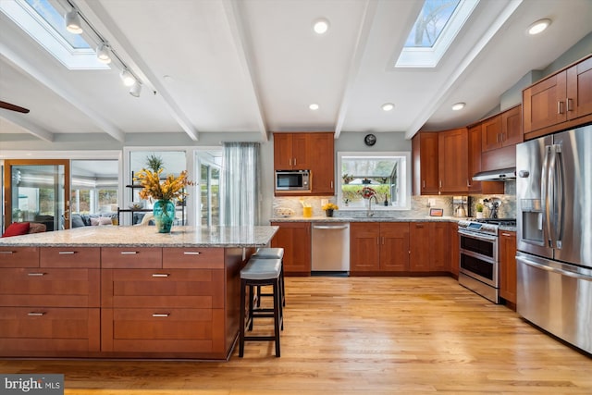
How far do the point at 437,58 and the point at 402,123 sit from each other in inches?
57.8

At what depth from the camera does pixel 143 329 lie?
1906 millimetres

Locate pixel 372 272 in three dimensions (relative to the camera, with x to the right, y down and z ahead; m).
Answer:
(1.20, 1.18, 4.18)

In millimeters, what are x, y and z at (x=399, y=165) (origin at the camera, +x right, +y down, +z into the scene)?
(1911, -600, 4922)

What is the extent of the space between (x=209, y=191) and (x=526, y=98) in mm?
4689

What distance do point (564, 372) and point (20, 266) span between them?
3952 mm

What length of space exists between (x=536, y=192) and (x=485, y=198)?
1.89m

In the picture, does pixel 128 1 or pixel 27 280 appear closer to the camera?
pixel 27 280

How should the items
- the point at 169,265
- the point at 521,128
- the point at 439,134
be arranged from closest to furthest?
the point at 169,265 < the point at 521,128 < the point at 439,134

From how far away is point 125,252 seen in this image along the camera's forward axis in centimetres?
190

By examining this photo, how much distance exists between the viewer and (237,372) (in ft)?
6.08

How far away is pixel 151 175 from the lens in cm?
232

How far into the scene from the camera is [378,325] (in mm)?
2533

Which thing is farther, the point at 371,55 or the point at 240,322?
the point at 371,55

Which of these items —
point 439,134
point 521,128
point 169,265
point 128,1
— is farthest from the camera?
point 439,134

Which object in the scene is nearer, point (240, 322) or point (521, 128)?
point (240, 322)

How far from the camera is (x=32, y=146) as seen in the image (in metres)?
4.75

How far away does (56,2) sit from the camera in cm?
217

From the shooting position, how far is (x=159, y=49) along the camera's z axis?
290 centimetres

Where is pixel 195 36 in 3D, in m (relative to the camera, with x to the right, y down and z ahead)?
(-1.03, -1.65, 2.72)

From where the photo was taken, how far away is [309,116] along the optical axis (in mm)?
4316

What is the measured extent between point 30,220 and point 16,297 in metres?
4.13

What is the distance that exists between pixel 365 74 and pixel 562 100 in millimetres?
1884
